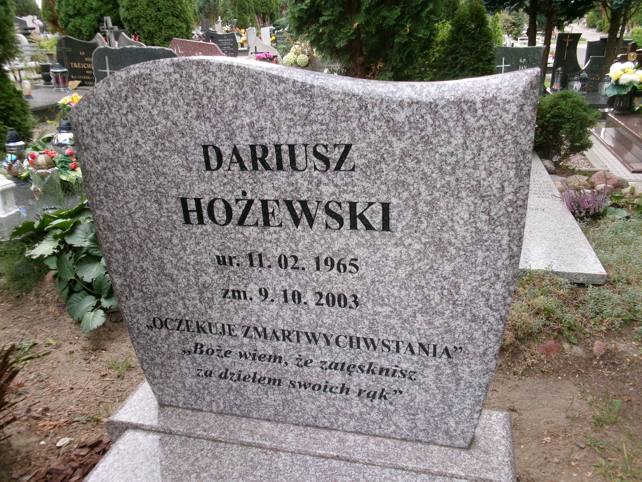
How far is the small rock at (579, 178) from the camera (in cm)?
332.0
